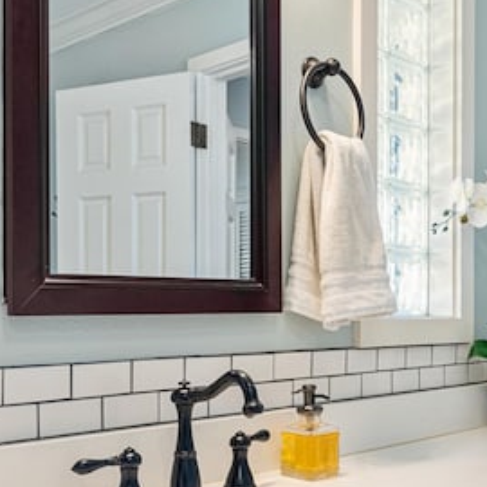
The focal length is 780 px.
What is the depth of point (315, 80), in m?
1.470
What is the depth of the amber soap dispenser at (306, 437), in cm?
128.9
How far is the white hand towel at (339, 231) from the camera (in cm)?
144.0
